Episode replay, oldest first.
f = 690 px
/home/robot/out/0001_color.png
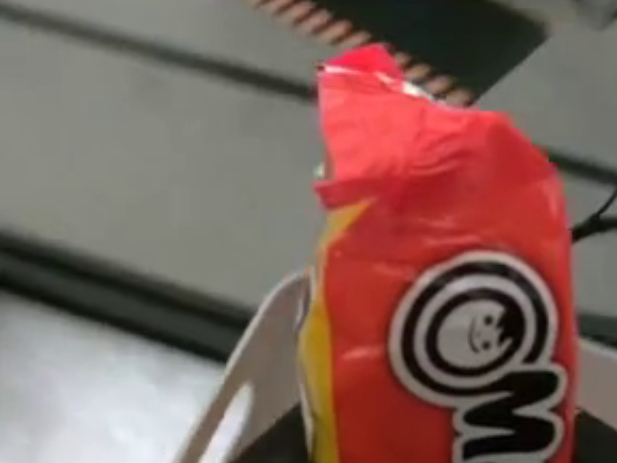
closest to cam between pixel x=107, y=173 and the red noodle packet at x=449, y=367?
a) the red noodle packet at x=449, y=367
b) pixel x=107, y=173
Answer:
a
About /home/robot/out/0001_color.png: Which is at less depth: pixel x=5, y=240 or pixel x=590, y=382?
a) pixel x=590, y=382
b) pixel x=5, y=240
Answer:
a
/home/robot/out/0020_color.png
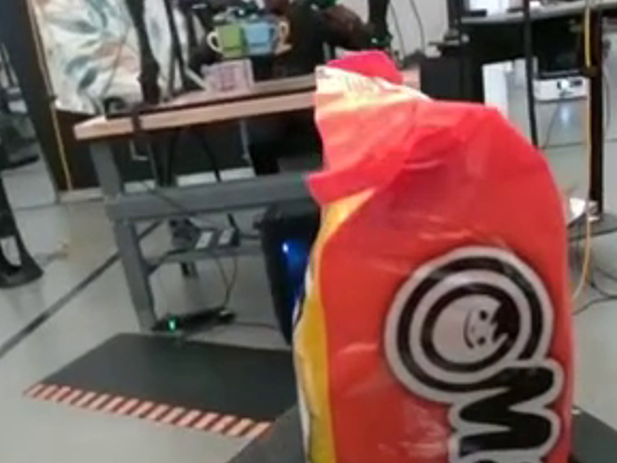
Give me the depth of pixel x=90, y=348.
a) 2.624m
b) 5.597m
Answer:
a
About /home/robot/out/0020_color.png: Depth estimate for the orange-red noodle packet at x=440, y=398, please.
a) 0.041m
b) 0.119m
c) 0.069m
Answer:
c
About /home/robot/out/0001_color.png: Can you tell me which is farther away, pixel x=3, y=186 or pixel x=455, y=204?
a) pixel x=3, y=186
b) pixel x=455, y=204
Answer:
a
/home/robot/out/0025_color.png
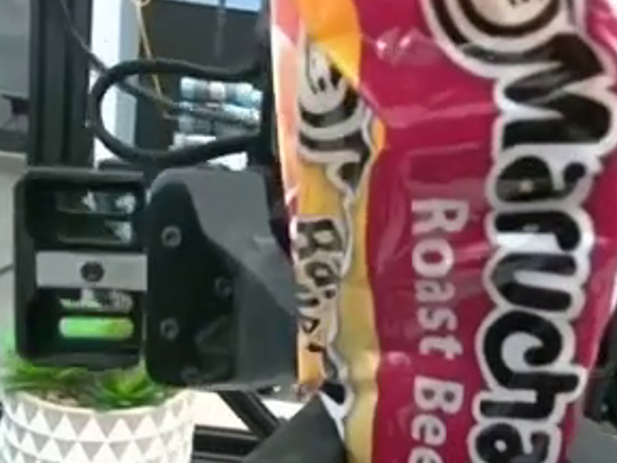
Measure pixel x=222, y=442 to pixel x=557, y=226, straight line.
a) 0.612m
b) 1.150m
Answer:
a
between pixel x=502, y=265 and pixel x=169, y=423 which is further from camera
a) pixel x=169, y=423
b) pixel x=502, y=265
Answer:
a
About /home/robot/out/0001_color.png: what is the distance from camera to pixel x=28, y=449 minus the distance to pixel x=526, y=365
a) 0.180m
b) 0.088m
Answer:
a
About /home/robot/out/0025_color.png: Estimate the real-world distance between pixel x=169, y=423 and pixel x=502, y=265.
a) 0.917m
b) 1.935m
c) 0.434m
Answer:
c
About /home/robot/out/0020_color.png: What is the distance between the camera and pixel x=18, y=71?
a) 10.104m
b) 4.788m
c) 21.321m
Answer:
b
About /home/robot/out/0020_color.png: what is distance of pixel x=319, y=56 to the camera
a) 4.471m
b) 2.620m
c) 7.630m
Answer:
b
